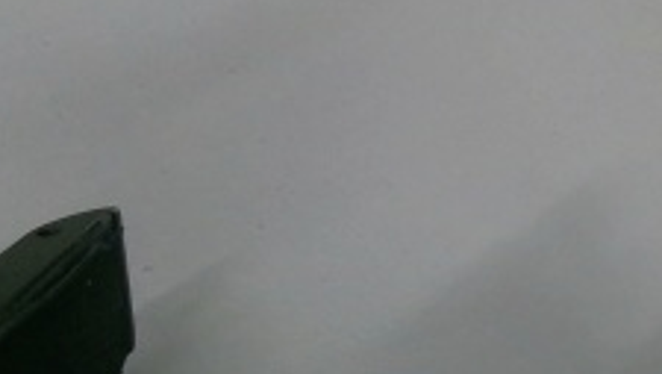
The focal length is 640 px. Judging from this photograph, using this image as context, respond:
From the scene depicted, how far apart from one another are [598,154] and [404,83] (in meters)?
0.04

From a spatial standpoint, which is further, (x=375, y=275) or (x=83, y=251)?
(x=375, y=275)

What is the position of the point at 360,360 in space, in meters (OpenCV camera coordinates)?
(0.005, 0.030, 0.108)

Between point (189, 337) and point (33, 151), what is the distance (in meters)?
0.05

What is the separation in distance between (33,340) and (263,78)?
0.08 meters

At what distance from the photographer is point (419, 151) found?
128 millimetres

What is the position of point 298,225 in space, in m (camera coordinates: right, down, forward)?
(-0.006, 0.007, 0.119)

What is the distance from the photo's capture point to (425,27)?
143 mm

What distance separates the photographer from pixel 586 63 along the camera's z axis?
0.460 ft

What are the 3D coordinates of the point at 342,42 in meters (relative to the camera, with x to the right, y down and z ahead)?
(0.003, -0.032, 0.140)

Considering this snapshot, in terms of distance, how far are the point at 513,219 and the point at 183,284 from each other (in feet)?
0.20

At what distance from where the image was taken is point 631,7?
0.15 meters

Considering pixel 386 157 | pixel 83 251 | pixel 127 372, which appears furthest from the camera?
pixel 386 157

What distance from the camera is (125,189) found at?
0.398ft

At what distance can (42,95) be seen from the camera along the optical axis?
0.428ft

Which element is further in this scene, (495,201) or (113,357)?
(495,201)

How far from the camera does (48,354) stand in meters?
0.07

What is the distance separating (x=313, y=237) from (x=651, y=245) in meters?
0.07

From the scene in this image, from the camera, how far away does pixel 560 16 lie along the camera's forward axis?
14.6 cm

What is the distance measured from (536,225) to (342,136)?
0.04m

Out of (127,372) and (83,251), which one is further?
(127,372)

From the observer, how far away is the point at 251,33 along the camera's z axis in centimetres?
14.0

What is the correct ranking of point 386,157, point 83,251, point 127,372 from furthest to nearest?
point 386,157 > point 127,372 > point 83,251
